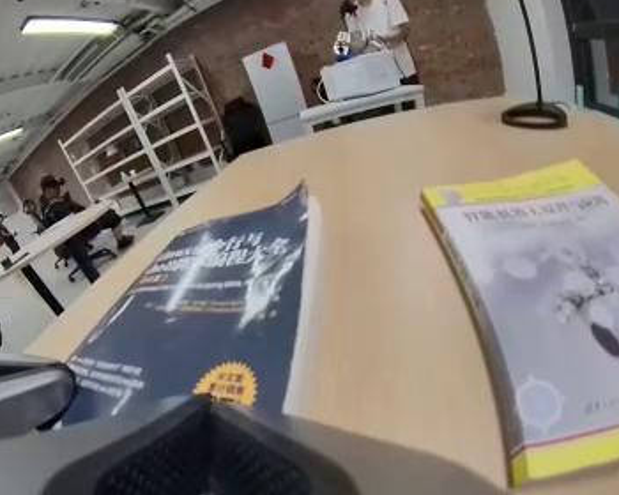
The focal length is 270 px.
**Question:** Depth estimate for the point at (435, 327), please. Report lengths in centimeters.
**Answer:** Depth: 17.6 centimeters.

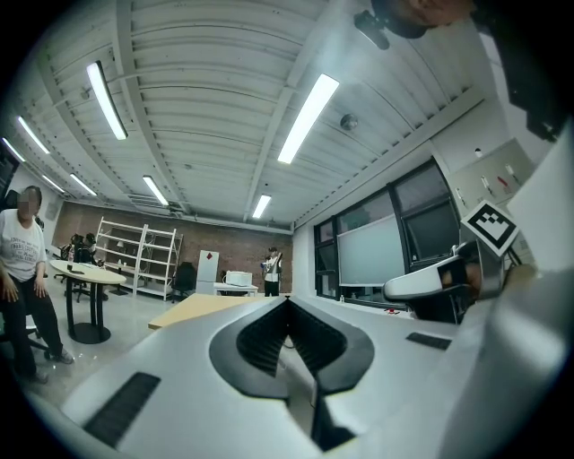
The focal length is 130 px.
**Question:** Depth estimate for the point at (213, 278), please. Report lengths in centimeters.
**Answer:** Depth: 335.2 centimeters.

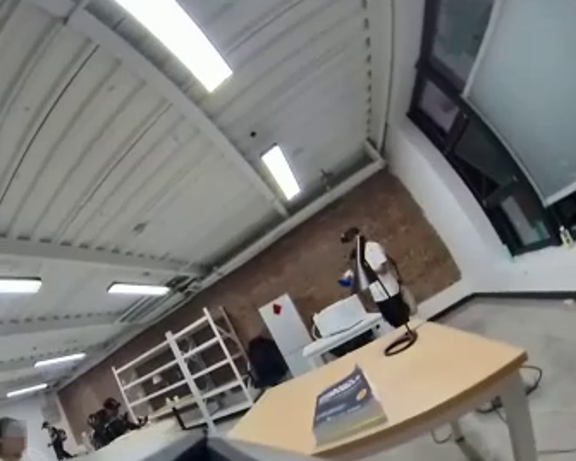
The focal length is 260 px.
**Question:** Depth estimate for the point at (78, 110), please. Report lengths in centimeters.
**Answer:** Depth: 139.6 centimeters.

